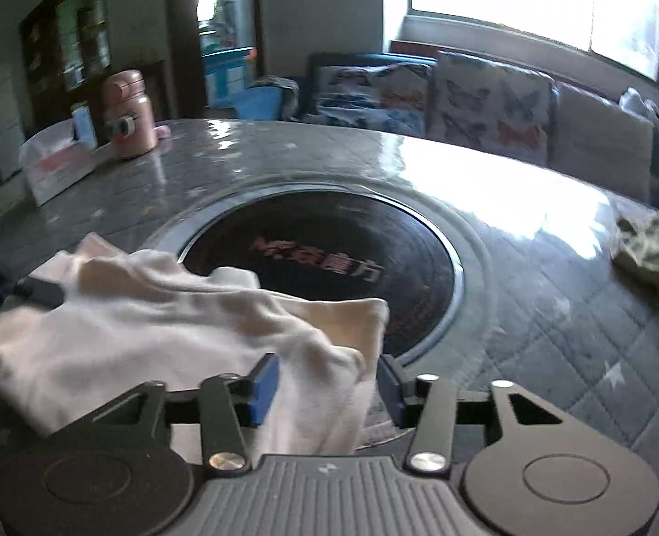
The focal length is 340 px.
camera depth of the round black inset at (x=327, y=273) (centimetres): 26.2
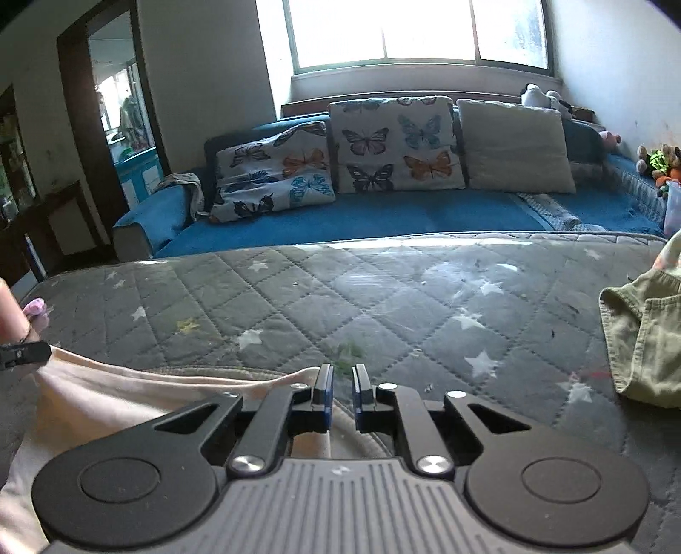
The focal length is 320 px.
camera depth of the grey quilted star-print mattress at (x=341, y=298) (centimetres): 27.8
